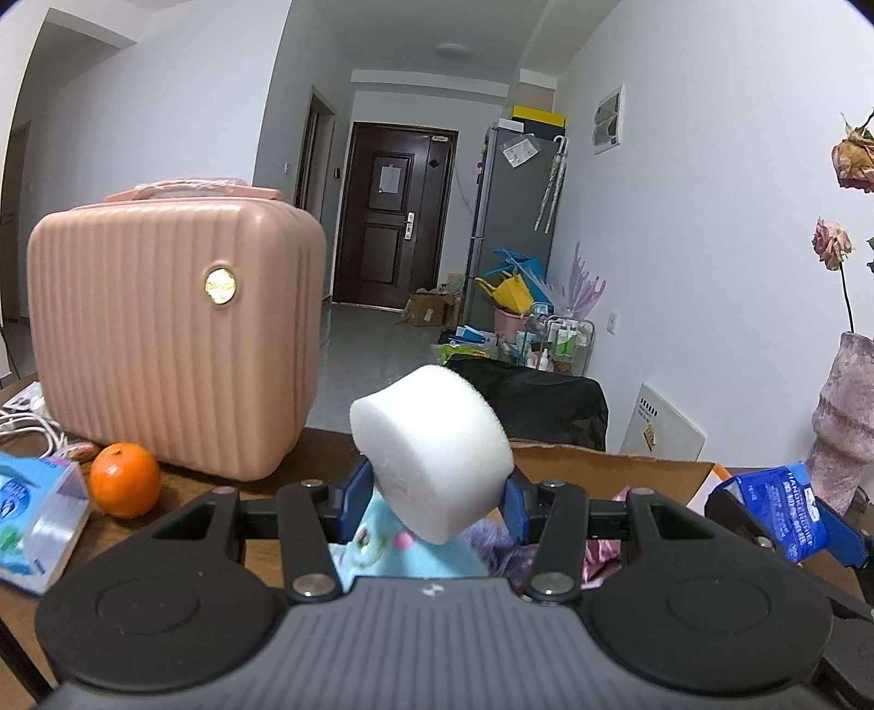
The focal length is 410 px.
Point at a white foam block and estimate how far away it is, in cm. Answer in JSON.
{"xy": [435, 444], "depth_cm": 11.8}
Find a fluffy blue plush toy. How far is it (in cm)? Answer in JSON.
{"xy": [383, 548], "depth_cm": 16.0}
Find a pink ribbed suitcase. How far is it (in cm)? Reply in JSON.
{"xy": [174, 314], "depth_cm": 25.9}
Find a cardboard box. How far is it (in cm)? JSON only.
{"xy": [426, 309], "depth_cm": 403.8}
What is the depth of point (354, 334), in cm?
354.1
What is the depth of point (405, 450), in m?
0.12
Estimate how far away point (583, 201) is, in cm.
214.4
